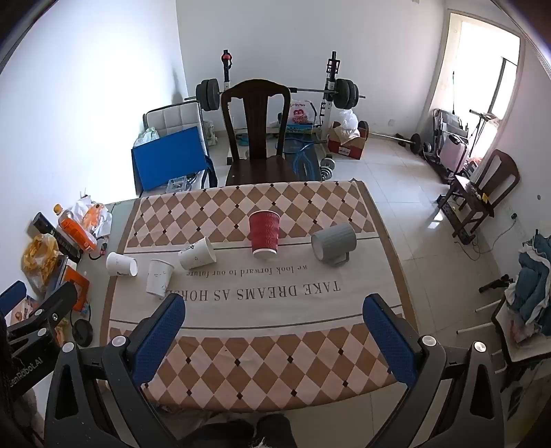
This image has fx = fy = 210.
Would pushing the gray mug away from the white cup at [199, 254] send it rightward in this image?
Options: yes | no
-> yes
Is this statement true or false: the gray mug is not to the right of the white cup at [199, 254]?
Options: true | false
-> false
